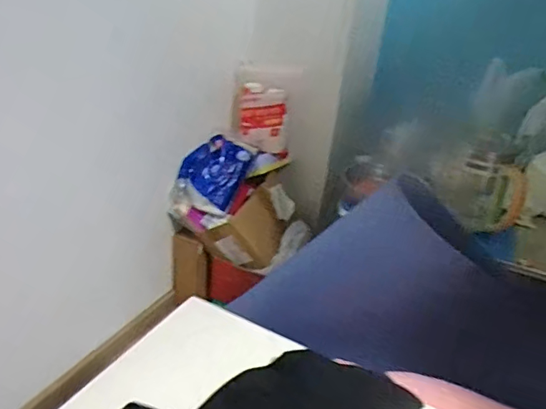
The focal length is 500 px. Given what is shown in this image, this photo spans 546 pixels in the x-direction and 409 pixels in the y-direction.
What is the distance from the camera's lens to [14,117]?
60.2 cm

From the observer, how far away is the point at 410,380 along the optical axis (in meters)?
0.903

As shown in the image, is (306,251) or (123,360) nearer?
(123,360)

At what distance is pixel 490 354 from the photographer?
1.020 m

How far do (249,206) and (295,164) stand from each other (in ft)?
0.660

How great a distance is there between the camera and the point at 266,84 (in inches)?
55.67

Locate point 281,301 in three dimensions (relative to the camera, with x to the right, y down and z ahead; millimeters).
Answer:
(17, 203, 1036)

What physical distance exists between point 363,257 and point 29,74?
0.664 m

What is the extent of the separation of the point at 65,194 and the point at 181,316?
28.5cm

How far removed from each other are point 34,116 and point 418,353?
84.0 cm

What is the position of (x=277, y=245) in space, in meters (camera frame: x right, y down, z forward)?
(0.014, 0.119, 1.423)

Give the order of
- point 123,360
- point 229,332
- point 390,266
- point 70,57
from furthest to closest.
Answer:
point 390,266 > point 229,332 > point 123,360 > point 70,57

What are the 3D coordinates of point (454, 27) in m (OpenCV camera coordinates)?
(0.511, -0.497, 1.393)

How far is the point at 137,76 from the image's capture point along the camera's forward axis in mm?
823

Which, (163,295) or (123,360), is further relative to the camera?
(163,295)

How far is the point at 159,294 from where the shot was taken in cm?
141.8

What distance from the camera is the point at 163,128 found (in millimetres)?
986

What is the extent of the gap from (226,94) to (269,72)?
0.483 ft

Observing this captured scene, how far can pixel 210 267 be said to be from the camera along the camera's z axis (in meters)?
1.413

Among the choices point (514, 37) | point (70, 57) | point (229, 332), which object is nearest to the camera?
point (70, 57)

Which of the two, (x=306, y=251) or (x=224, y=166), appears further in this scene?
(x=224, y=166)

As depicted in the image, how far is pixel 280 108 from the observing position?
136.1 cm

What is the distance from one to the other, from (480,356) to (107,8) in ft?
3.086
